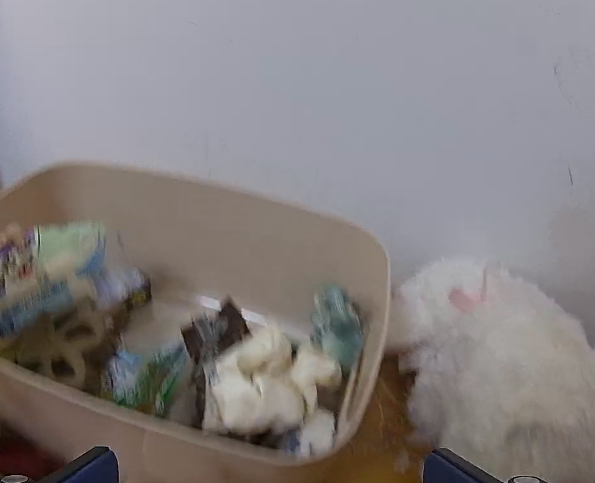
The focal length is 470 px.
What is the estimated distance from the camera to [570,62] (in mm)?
315

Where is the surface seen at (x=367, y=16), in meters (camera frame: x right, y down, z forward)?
(0.054, -0.178, 0.340)

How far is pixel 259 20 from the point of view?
357 millimetres

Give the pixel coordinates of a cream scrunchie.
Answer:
(268, 392)

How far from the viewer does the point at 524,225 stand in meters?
0.385

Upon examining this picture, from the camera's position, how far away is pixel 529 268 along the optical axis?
399 millimetres

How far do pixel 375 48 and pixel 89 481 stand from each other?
0.349m

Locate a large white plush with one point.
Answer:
(504, 373)

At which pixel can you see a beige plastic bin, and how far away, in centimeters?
(152, 192), 34.1 centimeters

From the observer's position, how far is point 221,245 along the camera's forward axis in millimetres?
348

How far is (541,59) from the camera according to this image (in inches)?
12.66

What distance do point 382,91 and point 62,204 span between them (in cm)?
26.4

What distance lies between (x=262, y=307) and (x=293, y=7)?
0.785 feet

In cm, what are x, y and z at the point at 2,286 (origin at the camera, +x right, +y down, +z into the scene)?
(-16.9, 1.8, 23.7)

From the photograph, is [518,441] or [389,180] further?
[389,180]

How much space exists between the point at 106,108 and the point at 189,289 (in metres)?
0.203

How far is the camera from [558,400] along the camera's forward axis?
0.713ft

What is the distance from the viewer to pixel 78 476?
0.090m
